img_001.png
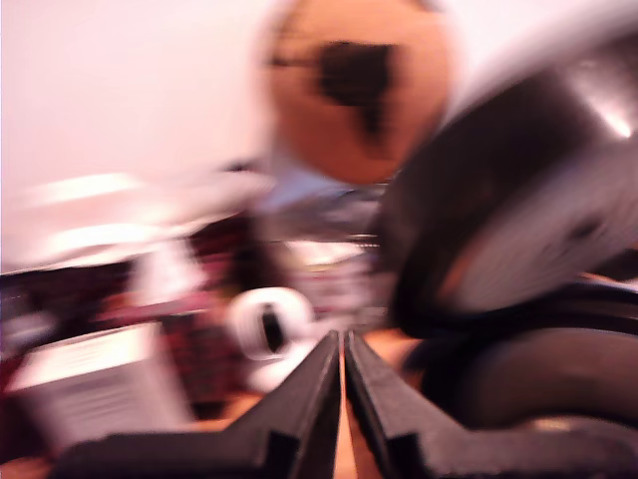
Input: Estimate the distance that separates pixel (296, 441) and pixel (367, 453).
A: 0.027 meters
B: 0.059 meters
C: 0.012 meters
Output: A
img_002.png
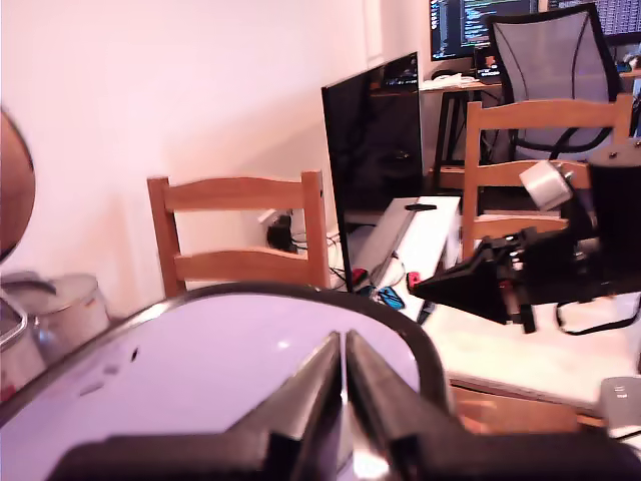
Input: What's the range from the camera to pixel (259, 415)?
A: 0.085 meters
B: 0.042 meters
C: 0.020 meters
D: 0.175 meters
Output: A
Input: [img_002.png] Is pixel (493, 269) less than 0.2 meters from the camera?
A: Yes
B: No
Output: B
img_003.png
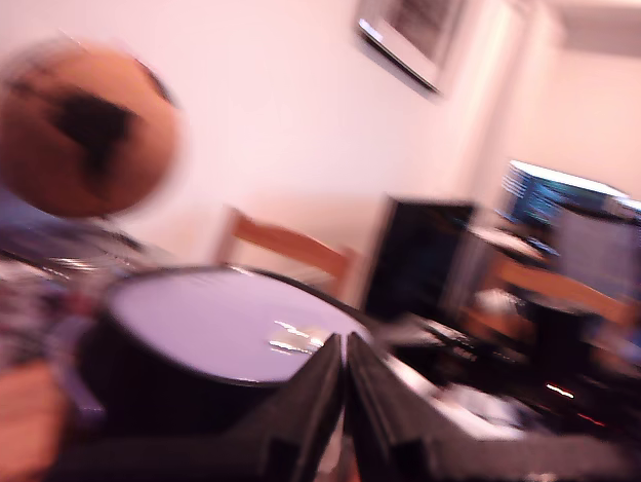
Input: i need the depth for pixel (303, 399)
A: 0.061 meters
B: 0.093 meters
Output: B
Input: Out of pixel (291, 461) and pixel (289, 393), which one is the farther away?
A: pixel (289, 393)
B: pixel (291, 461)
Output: A
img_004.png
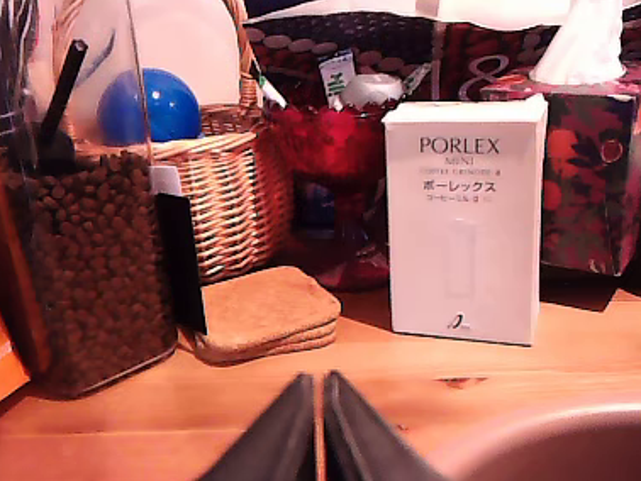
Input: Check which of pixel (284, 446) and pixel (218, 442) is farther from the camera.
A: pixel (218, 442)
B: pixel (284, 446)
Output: A
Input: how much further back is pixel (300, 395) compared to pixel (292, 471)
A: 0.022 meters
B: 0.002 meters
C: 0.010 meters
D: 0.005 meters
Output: A
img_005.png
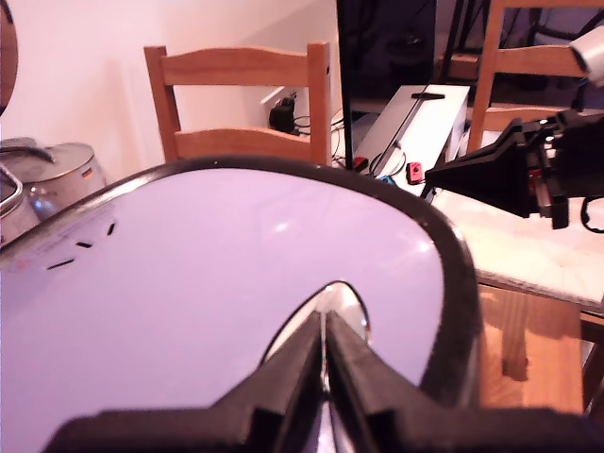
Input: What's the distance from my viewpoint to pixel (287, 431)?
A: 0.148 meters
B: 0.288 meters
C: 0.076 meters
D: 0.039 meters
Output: C
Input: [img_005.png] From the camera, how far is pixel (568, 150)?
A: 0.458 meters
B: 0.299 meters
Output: B
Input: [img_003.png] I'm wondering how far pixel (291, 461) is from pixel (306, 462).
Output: 0.011 meters.
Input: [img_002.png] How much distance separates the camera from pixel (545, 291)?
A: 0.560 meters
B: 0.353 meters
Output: B
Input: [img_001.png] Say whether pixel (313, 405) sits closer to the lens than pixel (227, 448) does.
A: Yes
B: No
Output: B
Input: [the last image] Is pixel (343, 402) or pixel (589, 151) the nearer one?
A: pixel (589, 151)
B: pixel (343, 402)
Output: B
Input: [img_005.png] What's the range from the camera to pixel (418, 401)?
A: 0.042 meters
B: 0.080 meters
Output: B
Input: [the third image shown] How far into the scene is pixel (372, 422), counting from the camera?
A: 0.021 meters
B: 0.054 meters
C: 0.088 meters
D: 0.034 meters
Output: C
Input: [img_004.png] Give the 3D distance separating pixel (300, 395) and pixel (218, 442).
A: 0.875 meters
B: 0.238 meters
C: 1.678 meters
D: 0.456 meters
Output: B
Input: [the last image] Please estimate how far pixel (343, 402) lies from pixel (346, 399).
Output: 0.007 meters.
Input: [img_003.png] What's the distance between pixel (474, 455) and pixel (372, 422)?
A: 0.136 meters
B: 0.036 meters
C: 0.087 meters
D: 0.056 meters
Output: B
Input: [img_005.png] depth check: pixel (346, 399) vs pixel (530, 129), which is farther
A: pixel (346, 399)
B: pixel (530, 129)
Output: B
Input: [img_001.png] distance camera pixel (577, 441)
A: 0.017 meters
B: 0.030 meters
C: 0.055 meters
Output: C
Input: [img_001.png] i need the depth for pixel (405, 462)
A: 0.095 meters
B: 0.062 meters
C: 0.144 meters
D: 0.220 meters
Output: B
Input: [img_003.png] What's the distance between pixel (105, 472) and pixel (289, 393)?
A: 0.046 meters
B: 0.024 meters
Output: A
